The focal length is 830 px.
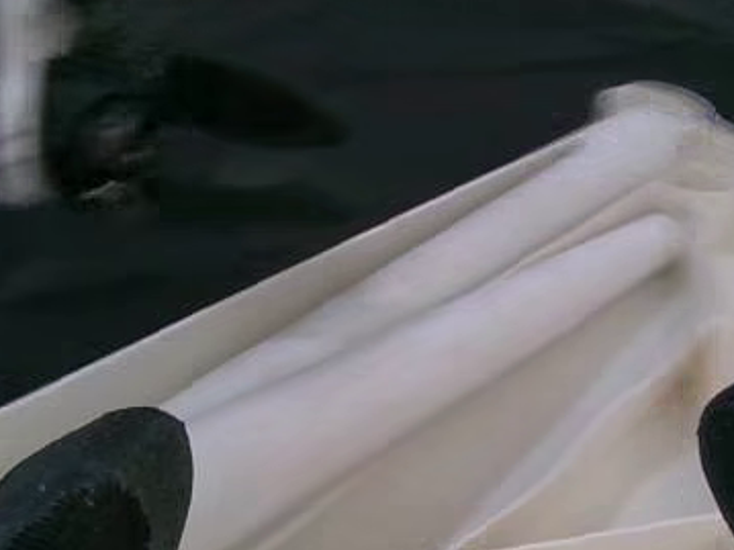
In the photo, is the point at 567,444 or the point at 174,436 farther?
the point at 567,444

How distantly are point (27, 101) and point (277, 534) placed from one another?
5.80 inches

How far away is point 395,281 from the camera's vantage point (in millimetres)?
309

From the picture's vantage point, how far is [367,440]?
0.768ft

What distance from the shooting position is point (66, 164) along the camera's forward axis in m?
0.264

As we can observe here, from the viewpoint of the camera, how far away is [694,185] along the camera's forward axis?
0.397 m

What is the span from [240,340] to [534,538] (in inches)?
4.59

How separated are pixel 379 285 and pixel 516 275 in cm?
5.4

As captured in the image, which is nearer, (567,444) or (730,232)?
(567,444)

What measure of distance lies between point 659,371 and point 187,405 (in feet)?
0.567

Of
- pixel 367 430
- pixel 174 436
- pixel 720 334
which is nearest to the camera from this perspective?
pixel 174 436

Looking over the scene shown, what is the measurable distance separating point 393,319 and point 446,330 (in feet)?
0.075

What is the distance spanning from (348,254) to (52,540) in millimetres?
245

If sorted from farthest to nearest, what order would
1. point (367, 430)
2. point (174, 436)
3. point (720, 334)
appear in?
point (720, 334), point (367, 430), point (174, 436)

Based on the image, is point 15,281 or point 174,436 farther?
point 15,281

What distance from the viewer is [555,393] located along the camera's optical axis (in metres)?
0.284

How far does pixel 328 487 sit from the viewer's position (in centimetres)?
22.9

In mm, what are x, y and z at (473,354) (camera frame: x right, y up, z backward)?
(35, -26, -269)

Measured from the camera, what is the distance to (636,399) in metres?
0.290

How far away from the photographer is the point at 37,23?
9.76 inches

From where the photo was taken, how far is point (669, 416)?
28.5 cm

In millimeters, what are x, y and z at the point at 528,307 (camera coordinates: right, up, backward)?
(59, -12, -298)

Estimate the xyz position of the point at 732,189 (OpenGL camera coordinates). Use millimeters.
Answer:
(181, 42, -407)
